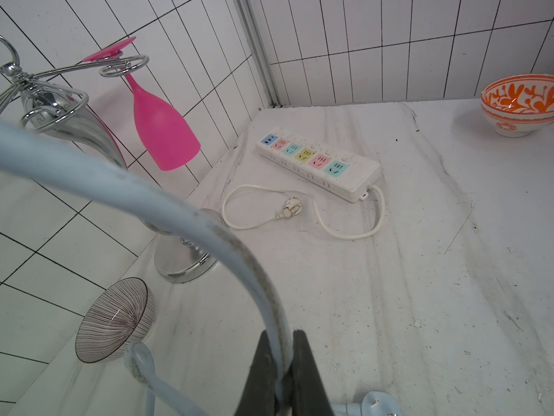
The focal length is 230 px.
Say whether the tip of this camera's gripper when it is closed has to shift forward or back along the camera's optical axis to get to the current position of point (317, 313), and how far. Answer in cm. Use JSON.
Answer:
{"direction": "forward", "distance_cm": 21.3}

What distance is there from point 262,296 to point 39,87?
33.3 cm

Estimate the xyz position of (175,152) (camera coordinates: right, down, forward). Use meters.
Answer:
(-0.166, -0.086, 0.384)

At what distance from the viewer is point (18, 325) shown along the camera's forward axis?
36.8 centimetres

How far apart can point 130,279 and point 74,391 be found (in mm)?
160

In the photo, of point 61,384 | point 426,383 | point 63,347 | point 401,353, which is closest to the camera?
point 426,383

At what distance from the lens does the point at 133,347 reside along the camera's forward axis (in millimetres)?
337

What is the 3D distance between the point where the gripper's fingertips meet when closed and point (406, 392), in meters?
0.23

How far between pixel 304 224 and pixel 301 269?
0.260ft

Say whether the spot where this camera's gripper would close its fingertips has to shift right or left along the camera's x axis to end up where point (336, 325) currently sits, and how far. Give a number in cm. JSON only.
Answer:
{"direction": "right", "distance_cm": 7.3}

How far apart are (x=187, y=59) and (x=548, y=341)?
696 millimetres

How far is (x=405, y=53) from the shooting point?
516 mm

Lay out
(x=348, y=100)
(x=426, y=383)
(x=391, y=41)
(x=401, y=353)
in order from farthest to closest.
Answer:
(x=348, y=100) > (x=391, y=41) > (x=401, y=353) > (x=426, y=383)

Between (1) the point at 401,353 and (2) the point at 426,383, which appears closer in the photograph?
(2) the point at 426,383

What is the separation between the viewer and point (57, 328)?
408mm

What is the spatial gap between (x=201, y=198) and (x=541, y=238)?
1.846 ft

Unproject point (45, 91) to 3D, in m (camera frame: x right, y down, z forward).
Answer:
(-0.245, -0.116, 0.252)

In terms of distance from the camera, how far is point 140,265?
465mm

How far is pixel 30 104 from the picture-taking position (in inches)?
9.85

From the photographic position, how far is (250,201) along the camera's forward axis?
48.1 cm

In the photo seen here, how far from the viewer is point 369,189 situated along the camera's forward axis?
0.40 meters

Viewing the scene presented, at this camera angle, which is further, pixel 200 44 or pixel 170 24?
pixel 200 44

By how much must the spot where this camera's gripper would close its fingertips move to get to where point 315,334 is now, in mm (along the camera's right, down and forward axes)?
(47, 98, 198)

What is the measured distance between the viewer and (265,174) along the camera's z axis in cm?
51.9

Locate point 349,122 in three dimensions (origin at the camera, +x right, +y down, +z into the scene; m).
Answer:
(0.171, -0.186, 0.543)

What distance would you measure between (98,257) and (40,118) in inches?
10.65
